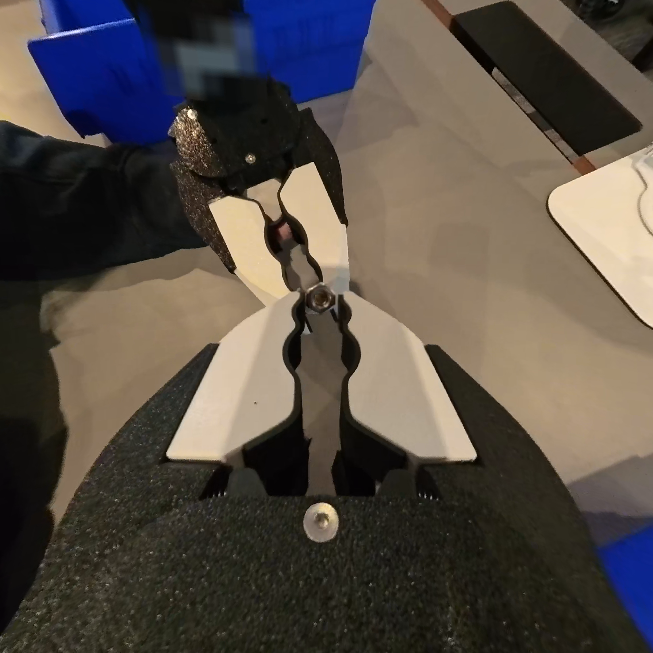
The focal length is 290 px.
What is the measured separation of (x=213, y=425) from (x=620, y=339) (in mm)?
340

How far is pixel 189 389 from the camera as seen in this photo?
0.08 m

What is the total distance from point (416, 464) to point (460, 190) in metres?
0.31

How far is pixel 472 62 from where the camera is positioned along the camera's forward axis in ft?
1.16

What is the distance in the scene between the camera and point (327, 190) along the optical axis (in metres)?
0.17

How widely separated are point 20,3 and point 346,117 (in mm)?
440

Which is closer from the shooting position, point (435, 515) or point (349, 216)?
point (435, 515)

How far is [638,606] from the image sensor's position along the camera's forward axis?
15.6 centimetres

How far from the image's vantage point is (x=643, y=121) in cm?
33.8

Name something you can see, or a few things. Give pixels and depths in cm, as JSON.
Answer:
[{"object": "white board", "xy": [608, 242], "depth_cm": 28.4}, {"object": "black slab", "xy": [540, 79], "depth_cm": 35.1}]

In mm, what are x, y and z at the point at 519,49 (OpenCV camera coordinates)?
(241, -348, 365)

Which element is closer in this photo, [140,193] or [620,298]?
[140,193]

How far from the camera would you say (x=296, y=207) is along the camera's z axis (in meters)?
0.17

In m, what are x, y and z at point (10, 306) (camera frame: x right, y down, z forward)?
(-0.267, -0.018, 0.242)

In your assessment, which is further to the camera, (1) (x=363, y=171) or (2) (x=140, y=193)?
(1) (x=363, y=171)

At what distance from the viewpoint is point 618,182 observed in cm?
30.5

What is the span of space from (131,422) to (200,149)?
0.16 metres

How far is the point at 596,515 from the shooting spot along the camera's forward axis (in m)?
0.22
